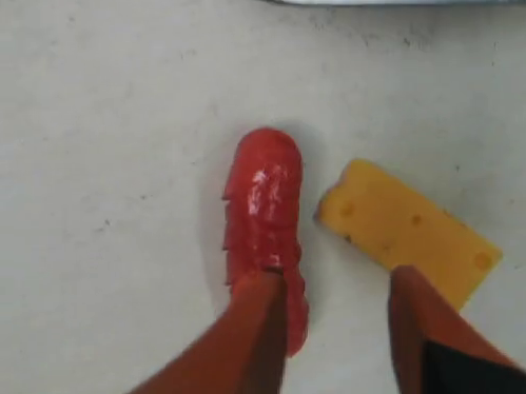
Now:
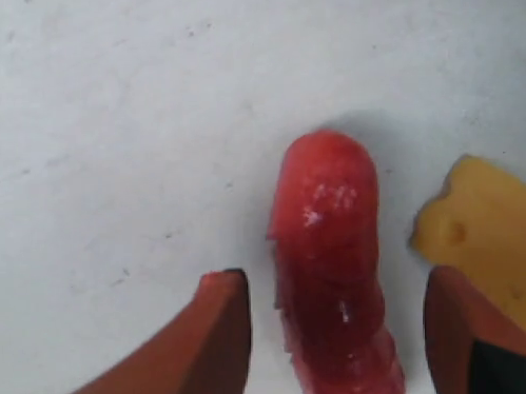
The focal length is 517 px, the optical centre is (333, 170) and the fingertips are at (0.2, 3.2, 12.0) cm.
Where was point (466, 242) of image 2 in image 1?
[353, 216]
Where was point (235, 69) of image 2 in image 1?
[207, 83]
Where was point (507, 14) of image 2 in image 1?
[384, 71]
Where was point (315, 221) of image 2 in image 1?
[261, 187]
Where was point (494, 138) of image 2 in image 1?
[374, 148]
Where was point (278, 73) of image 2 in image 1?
[236, 89]
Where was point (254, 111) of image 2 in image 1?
[217, 112]
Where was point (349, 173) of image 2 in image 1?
[285, 157]
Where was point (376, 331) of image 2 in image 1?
[294, 268]
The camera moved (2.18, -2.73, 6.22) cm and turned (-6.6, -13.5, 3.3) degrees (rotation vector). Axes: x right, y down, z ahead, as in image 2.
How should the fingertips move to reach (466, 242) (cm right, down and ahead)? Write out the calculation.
Match in image 1: (353, 216)
Lens distortion: small
Without the rotation = (353, 216) rotated by (6.6, 13.5, -3.3) degrees = (479, 152)
Parallax in y = 152 - 242 = -90 px
Pixels from centre = 152 - 170 = -18 px
Depth = (focal length * move down - pixels from centre * move ahead) / parallax = (517 * (-2.73) - (-18) * 6.22) / (-90) = (-1411.41 - (-111.96)) / (-90) = -1299.45 / (-90) = 14.4 cm
Right of the camera = (x - centre x) * depth / focal length = (466 - 333) * 14.4 / 517 = 3.7 cm
Down from the camera = (y - centre y) * depth / focal length = (242 - 170) * 14.4 / 517 = 2.0 cm
Offset = (right, down, depth) - fingertips = (3.7, 2.0, 14.4) - (0.2, 3.2, 12.0) = (3.5, -1.2, 2.4) cm
Is that point where the fingertips would close? no
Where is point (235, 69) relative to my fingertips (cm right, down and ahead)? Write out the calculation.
Match in image 1: (207, 83)
Lens distortion: small
Without the rotation = (207, 83) rotated by (6.6, 13.5, -3.3) degrees = (323, 28)
Parallax in x = 323 - 235 = 88 px
Pixels from centre = 323 - 333 = -10 px
Depth = (focal length * move right - pixels from centre * move ahead) / parallax = (517 * 2.18 - (-10) * 6.22) / 88 = (1127.06 - (-62.2)) / 88 = 1189.26 / 88 = 13.5 cm
Right of the camera = (x - centre x) * depth / focal length = (235 - 333) * 13.5 / 517 = -2.6 cm
Down from the camera = (y - centre y) * depth / focal length = (69 - 170) * 13.5 / 517 = -2.6 cm
Offset = (right, down, depth) - fingertips = (-2.6, -2.6, 13.5) - (0.2, 3.2, 12.0) = (-2.8, -5.8, 1.5) cm
Is that point where the fingertips would close? no
